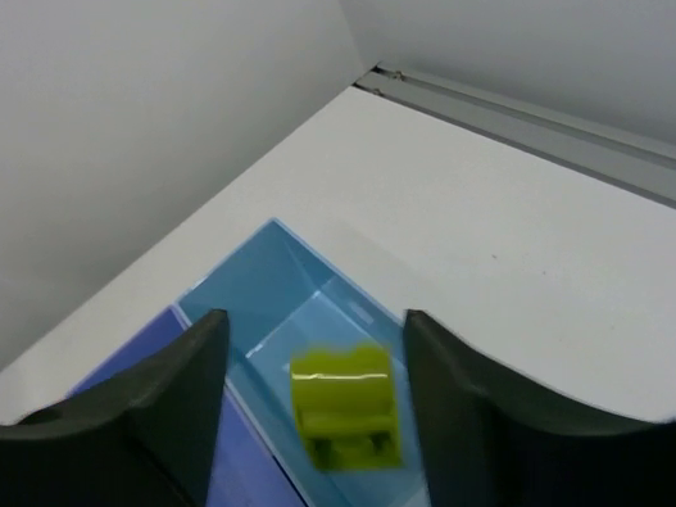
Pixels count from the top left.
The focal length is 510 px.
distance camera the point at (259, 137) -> About 56.4cm
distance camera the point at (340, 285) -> About 26.7cm
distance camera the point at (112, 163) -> About 49.1cm
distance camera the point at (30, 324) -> About 52.0cm
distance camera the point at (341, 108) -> About 47.1cm
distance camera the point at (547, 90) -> About 37.6cm
